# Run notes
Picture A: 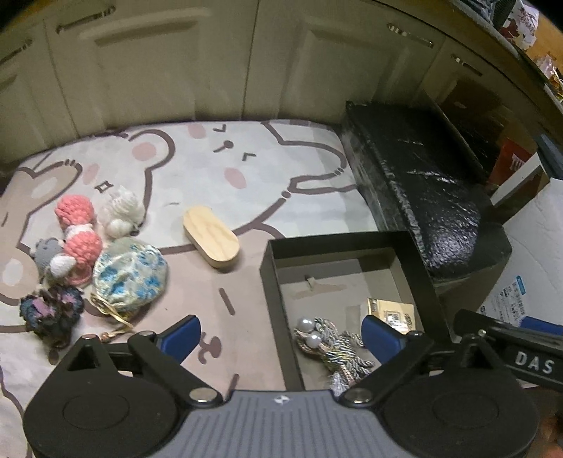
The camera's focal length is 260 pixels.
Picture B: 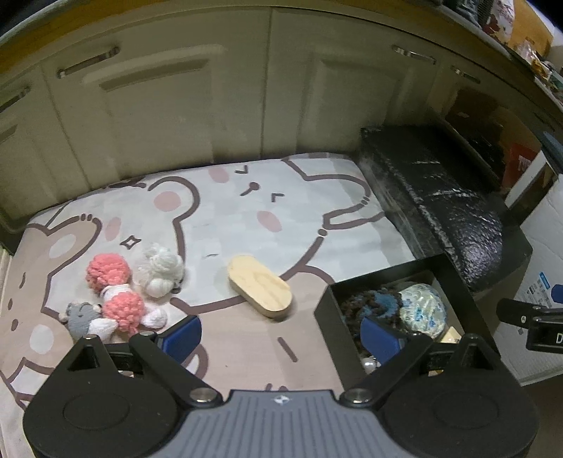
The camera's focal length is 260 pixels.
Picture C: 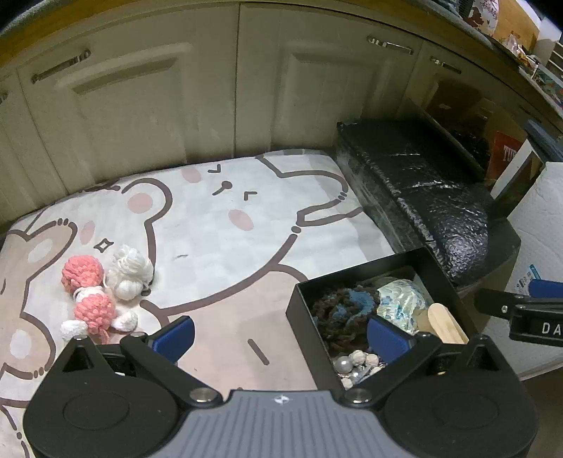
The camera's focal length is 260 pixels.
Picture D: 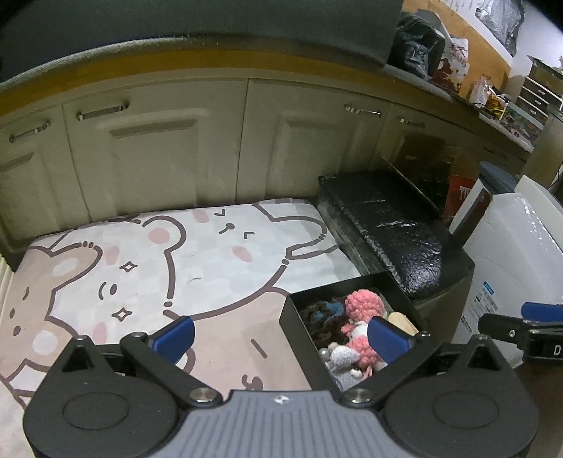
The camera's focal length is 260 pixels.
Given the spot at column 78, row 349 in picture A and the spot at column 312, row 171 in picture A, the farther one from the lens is the spot at column 312, row 171 in picture A.
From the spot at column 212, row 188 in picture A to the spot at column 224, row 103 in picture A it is 7 in.
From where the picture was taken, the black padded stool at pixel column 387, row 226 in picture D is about 19 in away.
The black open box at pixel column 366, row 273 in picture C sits 12 in from the camera.
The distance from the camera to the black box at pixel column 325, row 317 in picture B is 11 in.
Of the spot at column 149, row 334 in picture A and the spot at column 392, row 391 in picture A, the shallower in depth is the spot at column 392, row 391 in picture A.
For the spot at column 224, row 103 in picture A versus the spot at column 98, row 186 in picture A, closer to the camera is the spot at column 98, row 186 in picture A.
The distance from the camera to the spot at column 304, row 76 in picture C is 13 in.
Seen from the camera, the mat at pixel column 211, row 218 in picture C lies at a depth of 15 in.
